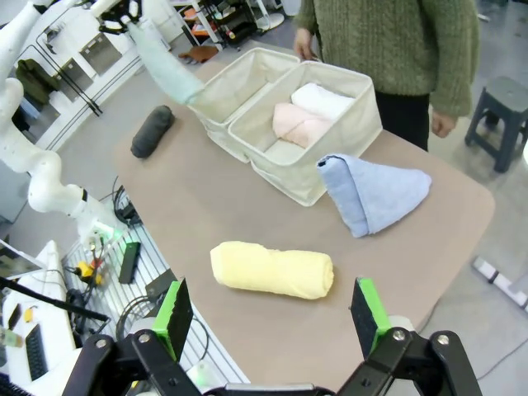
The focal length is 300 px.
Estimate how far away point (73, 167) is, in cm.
319.3
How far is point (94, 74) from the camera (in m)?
3.564
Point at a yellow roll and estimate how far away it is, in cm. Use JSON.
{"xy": [272, 271], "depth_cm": 51.5}
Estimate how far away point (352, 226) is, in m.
0.534
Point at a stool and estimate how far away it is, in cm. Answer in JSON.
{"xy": [495, 108], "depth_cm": 113.6}
